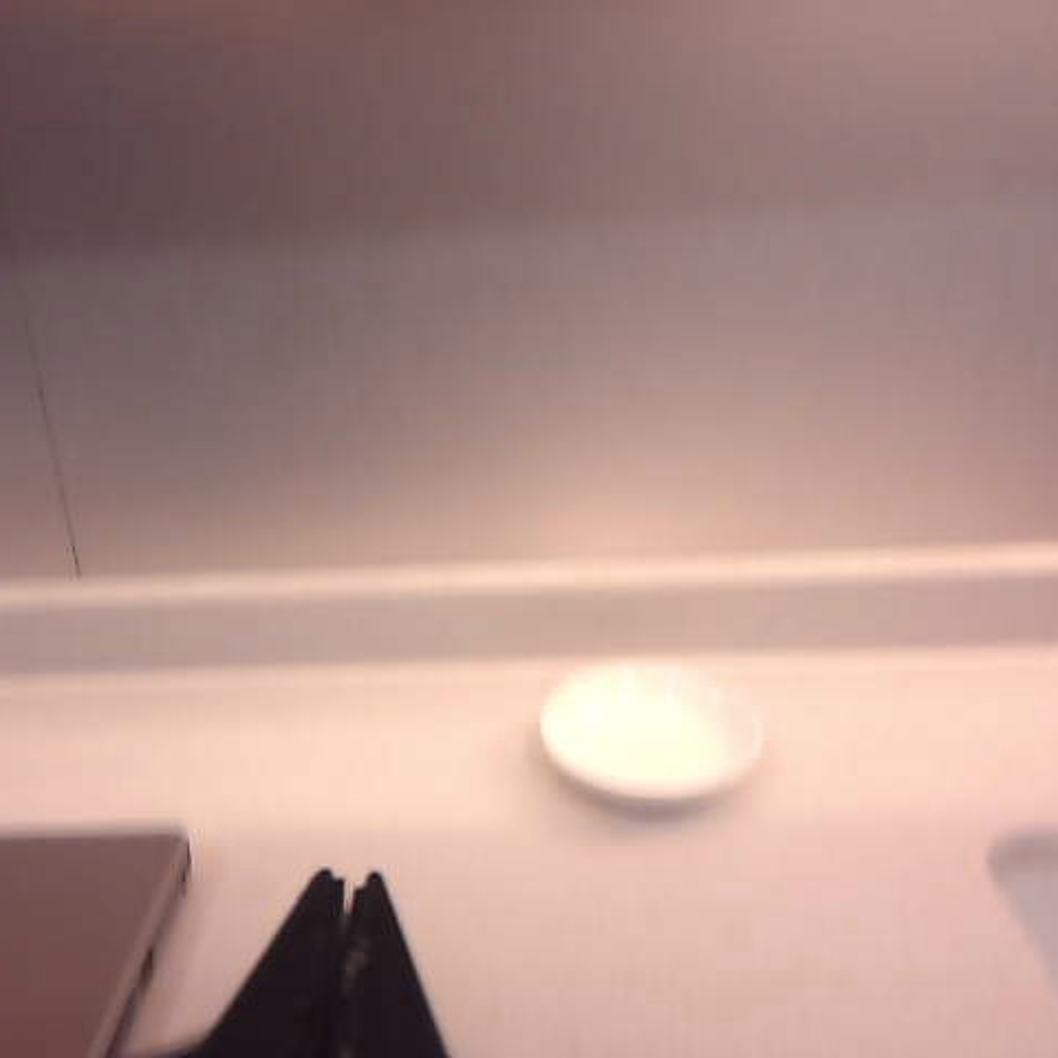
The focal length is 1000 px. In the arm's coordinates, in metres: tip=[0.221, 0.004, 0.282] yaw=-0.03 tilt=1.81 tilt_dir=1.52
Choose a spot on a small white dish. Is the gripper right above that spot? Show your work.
Small white dish: at (653, 735)
Where the gripper would land: below the picture
Gap right in the picture ≈ 0.096 m
Gap up in the picture ≈ 0.359 m
Picture right, in the arm's axes = (cos(yaw), sin(yaw)) = (cos(-0.03), sin(-0.03)) = (1.000, -0.030)
Picture up, in the arm's axes = (-sin(yaw), cos(yaw)) = (0.030, 1.000)
Move = gap right × picture right + gap up × picture up = 0.096 × (1.000, -0.030) + 0.359 × (0.030, 1.000) = (0.107, 0.356) m
Goal = tip + move = (0.221, 0.004) + (0.107, 0.356) = (0.328, 0.360) m
Length of the move = √(0.107² + 0.356²) = 0.372 m
Lined up (within 0.02 m)? 0.372 ≥ 0.02, so no
